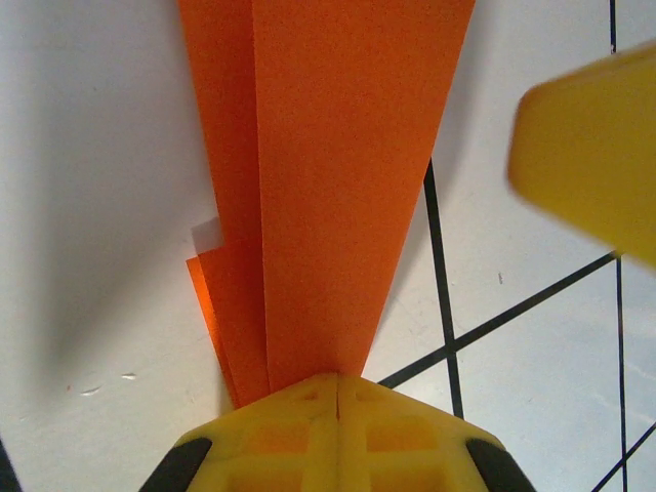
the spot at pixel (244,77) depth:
0.073 metres
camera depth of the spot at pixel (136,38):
0.068 metres
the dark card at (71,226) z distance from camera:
not found
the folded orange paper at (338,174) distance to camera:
0.081 metres
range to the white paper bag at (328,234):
no white paper bag visible
